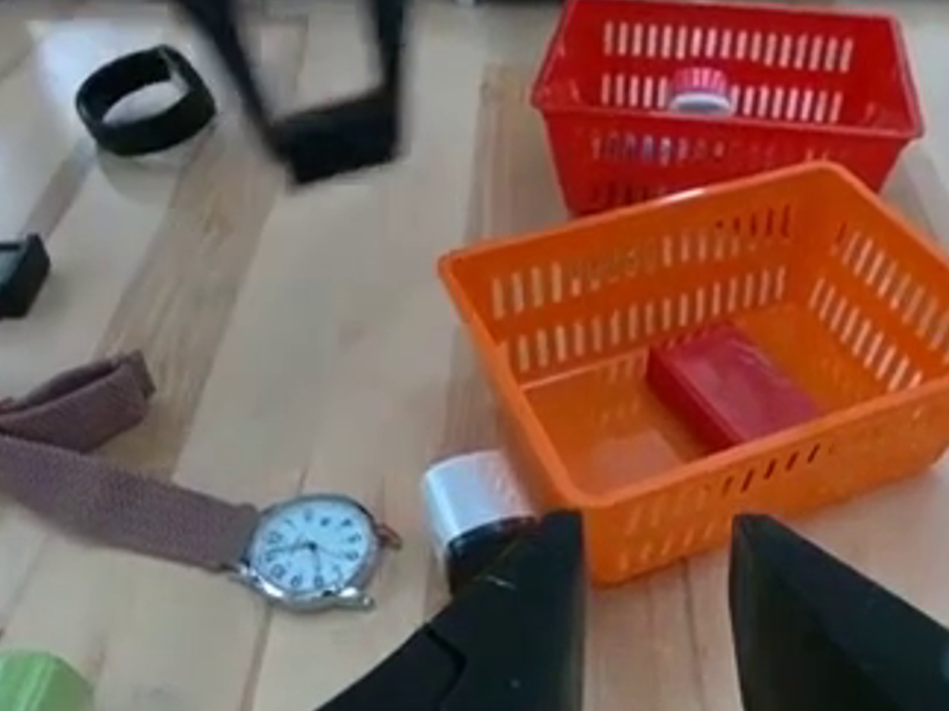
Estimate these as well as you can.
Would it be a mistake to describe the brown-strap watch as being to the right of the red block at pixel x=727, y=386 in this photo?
Yes
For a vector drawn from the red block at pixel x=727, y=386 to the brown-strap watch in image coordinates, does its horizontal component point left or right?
Left
